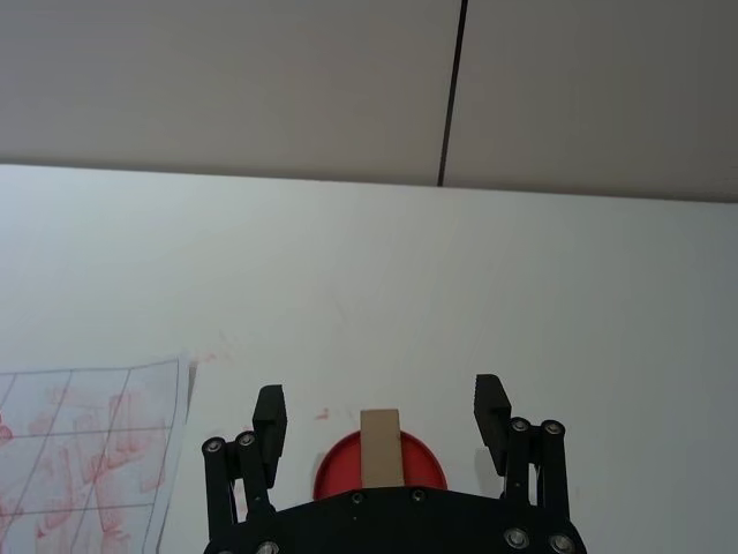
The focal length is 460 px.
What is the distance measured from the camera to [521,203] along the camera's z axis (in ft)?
1.195

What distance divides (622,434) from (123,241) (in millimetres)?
358

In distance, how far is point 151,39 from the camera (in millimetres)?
316

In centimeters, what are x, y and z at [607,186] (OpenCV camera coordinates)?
(19.7, -7.5, 37.1)

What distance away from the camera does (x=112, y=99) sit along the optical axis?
13.89 inches

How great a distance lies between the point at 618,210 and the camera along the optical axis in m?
0.358

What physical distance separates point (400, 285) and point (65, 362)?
220mm

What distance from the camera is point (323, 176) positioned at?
389mm

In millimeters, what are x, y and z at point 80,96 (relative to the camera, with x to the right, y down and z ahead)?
(-225, -142, 353)

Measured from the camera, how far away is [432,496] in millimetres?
111

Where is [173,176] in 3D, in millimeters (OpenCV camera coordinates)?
(-168, -88, 393)

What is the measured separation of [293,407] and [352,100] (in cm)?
22.1

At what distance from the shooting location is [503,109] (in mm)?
330

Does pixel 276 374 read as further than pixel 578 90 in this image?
No

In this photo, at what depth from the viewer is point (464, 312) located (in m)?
0.305

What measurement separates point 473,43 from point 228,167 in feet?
0.720

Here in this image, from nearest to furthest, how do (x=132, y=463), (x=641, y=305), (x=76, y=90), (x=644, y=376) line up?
(x=132, y=463)
(x=644, y=376)
(x=641, y=305)
(x=76, y=90)

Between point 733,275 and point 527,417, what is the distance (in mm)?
198

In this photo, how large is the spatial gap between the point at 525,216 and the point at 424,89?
4.87 inches

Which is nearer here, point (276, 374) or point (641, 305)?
point (276, 374)

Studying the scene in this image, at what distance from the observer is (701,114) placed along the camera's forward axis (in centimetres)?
31.8

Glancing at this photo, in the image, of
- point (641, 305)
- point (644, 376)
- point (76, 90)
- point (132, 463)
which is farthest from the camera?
point (76, 90)

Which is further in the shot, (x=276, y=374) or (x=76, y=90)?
(x=76, y=90)
